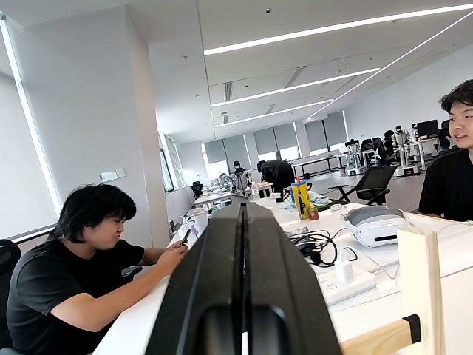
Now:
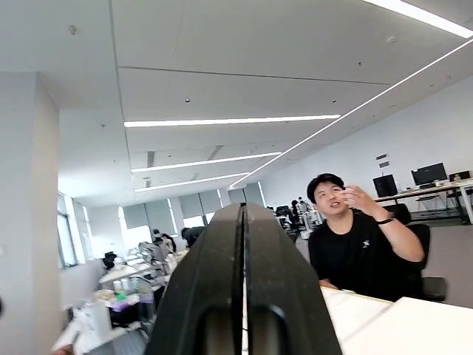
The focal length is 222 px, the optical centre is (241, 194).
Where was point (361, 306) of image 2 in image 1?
out of view
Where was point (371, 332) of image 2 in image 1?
out of view
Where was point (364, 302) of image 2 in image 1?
out of view
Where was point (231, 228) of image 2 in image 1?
on the gripper
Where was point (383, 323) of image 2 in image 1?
out of view
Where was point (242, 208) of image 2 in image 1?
on the gripper
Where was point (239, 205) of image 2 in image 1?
on the gripper
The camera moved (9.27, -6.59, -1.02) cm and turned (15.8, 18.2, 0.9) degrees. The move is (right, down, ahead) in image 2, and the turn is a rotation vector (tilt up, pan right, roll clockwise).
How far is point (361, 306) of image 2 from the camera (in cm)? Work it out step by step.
Same point in image 1: out of view, so can't triangulate
Depth ≈ 73.7 cm
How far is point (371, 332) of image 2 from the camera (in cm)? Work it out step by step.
Same point in image 1: out of view, so can't triangulate
Depth ≈ 58.9 cm
